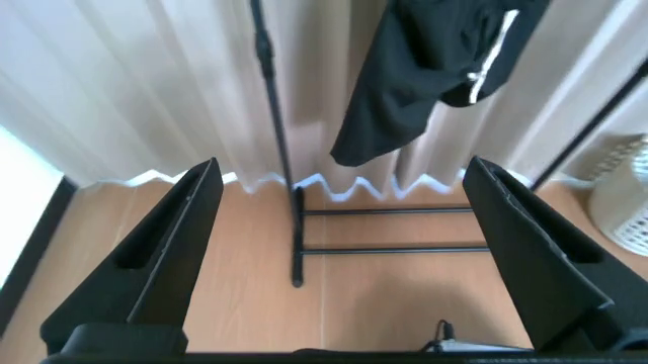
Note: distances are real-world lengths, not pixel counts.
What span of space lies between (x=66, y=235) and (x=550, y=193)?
2010 mm

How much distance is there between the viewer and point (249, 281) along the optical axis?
3.984ft

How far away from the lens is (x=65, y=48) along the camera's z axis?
2.878 feet

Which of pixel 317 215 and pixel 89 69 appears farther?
pixel 317 215

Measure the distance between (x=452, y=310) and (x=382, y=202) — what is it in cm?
47.6

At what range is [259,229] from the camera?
52.57 inches

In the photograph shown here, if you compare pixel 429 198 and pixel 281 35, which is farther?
pixel 429 198

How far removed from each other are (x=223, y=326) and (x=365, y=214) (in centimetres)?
66.4

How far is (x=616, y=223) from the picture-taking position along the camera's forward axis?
115.7cm

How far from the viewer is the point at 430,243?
49.83 inches

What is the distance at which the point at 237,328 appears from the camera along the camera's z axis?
44.09 inches

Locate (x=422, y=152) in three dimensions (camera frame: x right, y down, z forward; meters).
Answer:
(0.372, -0.115, 1.218)

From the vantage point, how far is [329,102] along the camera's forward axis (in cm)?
102.4

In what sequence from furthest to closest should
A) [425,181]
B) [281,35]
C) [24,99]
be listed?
[425,181] → [24,99] → [281,35]

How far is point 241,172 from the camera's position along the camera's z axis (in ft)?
4.29

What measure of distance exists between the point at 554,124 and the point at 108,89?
57.51 inches

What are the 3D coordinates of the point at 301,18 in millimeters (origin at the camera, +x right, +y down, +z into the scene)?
(-49, -397, 791)

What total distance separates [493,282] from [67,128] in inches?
63.78

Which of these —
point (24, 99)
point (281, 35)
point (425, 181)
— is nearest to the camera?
point (281, 35)

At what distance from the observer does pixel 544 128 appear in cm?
116.7

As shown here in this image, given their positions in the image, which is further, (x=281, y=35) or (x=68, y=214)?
(x=68, y=214)

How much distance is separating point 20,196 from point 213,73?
100.9 cm

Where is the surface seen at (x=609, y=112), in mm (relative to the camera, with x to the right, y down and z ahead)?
(629, -155, 717)
